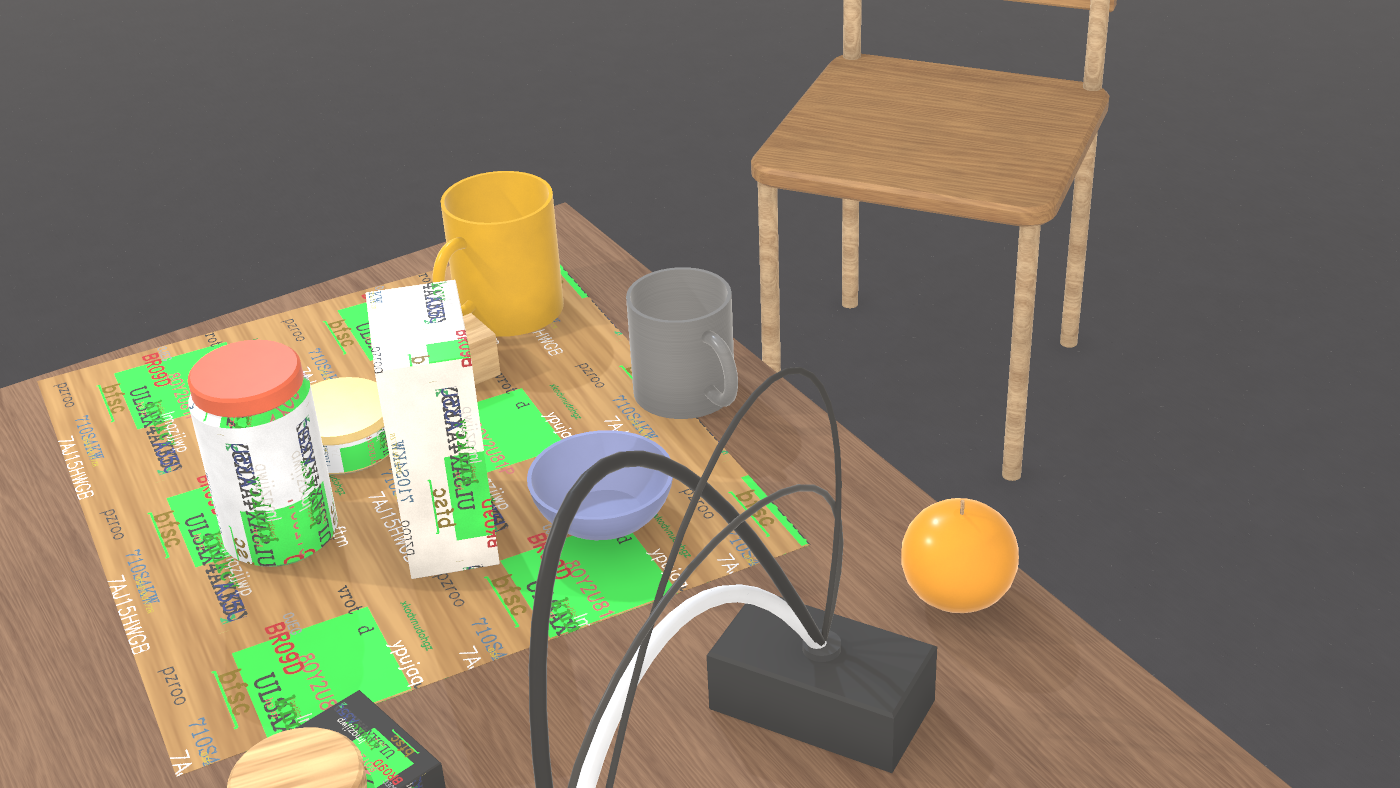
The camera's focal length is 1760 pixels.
### depth from camera for the bowl @ (608, 499)
Use m.
1.26

### Which lies at a shorter distance from the camera: the jar @ (262, 452) or the mug @ (502, 254)?
jar

### what depth is point (319, 457) at
Use m.
1.20

### What's the straight distance from point (833, 638) over to the bowl @ (608, 499)? Use m.
0.26

### How far is point (833, 638) from me, looking through this camera? Use m.
1.06

### Depth-wise, point (305, 45) or point (1361, 415): which comes first?
point (1361, 415)

### Say which is more distant from the camera: point (748, 341) or point (366, 458).
point (748, 341)

### Does the gap between the lens and point (923, 325) exceed 6 meters?
No

